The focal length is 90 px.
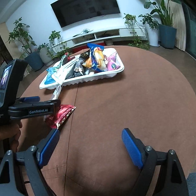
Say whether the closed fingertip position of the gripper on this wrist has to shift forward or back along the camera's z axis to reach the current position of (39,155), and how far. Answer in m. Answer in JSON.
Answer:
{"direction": "back", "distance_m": 0.071}

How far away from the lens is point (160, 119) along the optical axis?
0.139 metres

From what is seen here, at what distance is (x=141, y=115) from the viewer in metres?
0.156

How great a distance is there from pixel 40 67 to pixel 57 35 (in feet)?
3.376

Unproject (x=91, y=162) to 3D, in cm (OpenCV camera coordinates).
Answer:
(-0.7, 10.0, 11.9)

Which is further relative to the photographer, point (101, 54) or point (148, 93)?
point (101, 54)

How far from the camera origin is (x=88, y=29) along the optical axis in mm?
1767

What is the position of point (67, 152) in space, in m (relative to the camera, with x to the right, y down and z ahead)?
(-0.052, 0.097, 0.136)

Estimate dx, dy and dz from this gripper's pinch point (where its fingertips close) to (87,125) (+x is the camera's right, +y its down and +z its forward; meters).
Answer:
(-0.008, 0.009, 0.042)

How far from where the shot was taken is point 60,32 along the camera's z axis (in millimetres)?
1748

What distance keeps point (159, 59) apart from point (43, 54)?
7.951ft

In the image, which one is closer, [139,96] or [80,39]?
[139,96]

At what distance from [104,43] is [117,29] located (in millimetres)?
460

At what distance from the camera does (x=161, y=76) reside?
211mm

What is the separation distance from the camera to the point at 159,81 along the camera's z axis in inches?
7.86

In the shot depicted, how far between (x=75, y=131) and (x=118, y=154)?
0.301 ft

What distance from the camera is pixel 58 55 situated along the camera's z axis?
76.04 inches

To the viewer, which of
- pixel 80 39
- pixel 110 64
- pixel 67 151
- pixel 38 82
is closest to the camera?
pixel 67 151

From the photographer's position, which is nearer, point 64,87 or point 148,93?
point 148,93

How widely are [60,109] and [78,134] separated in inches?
2.58

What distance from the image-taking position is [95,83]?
0.253m

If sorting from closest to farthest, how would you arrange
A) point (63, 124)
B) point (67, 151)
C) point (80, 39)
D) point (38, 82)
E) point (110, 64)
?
1. point (67, 151)
2. point (63, 124)
3. point (110, 64)
4. point (38, 82)
5. point (80, 39)

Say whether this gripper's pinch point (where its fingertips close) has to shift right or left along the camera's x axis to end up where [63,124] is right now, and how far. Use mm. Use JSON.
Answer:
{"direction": "left", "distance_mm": 63}

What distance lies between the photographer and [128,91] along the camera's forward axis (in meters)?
0.204

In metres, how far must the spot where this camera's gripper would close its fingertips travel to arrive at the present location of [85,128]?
0.043

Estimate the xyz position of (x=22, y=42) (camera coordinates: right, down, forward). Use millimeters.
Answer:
(-2028, -1615, 1546)

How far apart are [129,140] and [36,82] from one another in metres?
0.467
